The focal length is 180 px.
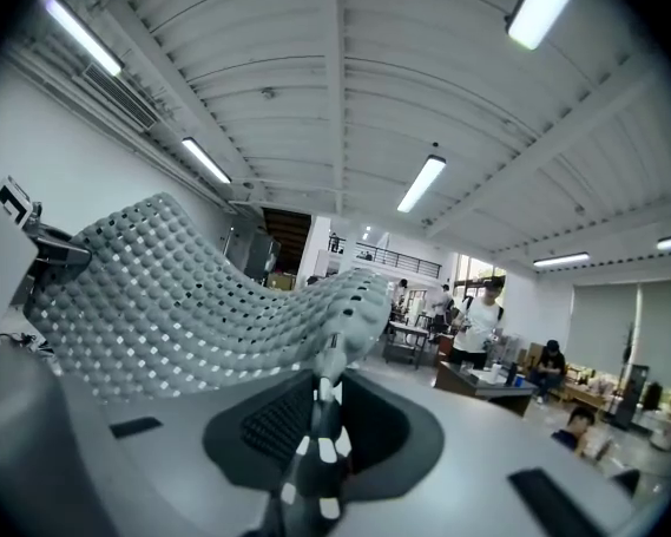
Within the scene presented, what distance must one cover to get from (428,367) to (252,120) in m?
5.004

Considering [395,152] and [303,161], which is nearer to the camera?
[395,152]

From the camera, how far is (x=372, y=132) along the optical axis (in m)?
1.621

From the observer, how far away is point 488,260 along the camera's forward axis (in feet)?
10.928

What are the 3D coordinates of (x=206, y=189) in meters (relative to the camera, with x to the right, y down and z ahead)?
(-2.534, -1.608, 2.934)

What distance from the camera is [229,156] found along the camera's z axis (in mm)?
2167

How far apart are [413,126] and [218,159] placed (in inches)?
115.09

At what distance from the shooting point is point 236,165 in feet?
7.770

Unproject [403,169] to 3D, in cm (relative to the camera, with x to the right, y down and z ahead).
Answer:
(86.3, -125.8, 203.5)

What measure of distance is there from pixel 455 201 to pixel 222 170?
11.496 feet

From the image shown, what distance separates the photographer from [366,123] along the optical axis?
1.520 metres

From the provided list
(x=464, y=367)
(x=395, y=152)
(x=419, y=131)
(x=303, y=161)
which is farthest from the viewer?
(x=303, y=161)

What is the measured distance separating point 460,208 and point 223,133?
3407 millimetres

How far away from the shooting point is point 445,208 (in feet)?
8.333

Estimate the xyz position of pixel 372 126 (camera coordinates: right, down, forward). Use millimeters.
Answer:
(375, -1442, 1544)

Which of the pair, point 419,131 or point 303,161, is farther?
point 303,161

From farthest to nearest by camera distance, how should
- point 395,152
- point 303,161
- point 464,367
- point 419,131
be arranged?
1. point 303,161
2. point 395,152
3. point 419,131
4. point 464,367

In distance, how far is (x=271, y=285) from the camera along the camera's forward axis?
3.325 m

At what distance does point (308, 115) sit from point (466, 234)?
3.356m

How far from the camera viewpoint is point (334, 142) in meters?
1.699

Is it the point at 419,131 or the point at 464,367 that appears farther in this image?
the point at 419,131

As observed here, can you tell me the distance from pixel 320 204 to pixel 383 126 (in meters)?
2.172

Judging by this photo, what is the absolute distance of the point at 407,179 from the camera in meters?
2.218
